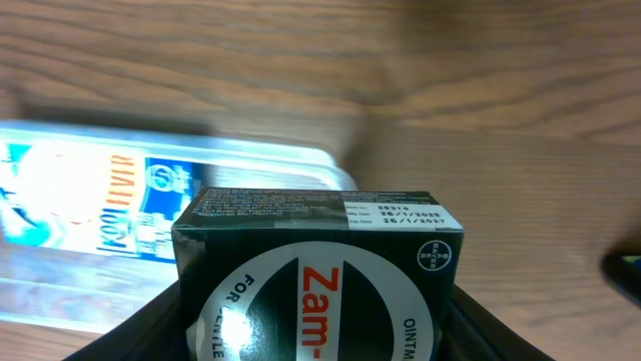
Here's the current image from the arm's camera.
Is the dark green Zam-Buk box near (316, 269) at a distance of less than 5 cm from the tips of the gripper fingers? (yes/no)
yes
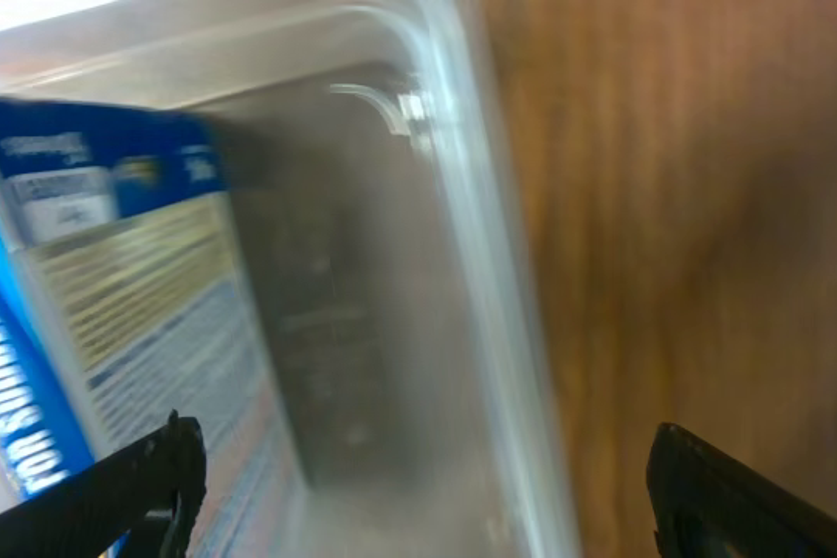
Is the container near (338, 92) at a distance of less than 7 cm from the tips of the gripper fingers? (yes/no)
no
